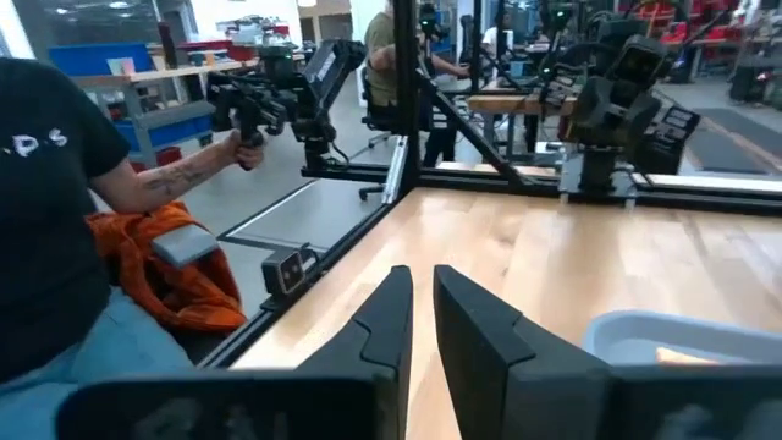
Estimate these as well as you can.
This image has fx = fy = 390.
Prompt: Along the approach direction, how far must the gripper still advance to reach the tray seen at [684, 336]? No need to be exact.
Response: approximately 22 centimetres

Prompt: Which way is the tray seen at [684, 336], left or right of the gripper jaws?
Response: right

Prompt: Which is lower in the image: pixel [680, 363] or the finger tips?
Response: pixel [680, 363]

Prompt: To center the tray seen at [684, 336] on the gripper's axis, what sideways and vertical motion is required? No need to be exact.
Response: right 27 centimetres; down 19 centimetres

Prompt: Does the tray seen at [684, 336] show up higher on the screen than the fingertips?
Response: no

